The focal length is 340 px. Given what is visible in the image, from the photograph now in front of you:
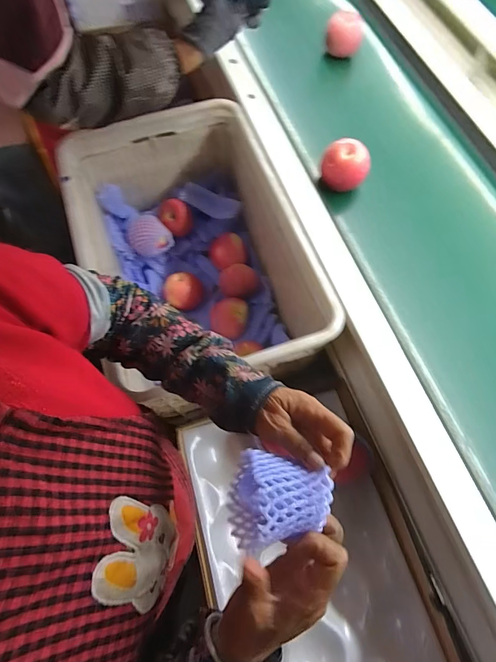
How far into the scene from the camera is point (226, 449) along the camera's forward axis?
60.5cm

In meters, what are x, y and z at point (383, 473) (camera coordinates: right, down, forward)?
(0.228, 0.240, 0.578)

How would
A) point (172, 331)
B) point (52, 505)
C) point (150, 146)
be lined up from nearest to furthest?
1. point (52, 505)
2. point (172, 331)
3. point (150, 146)

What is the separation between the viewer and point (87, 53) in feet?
1.547

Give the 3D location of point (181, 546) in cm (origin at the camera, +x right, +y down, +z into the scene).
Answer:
(-8.0, 25.8, 41.2)

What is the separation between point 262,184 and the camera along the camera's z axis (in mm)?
644

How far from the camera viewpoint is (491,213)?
0.675 m

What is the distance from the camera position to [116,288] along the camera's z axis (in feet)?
1.269

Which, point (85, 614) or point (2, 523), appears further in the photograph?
point (85, 614)

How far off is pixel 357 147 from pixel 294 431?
0.494 m

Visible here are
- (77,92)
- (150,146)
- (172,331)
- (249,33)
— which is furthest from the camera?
(249,33)

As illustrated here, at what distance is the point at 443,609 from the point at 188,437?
0.465m

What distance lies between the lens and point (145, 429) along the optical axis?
0.333 meters

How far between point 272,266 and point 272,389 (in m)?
0.471

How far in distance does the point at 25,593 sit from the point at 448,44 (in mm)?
1275

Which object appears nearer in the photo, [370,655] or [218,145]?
[370,655]

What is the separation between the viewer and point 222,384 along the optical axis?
13.40 inches

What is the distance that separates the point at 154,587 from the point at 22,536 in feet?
0.457

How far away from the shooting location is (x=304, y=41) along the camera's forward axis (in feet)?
2.601

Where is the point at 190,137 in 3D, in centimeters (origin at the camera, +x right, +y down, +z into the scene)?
(-11.8, -39.8, 70.7)

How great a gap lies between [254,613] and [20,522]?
167 mm

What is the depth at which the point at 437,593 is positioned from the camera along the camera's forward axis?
519 mm

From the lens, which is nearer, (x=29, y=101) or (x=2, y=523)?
(x=2, y=523)
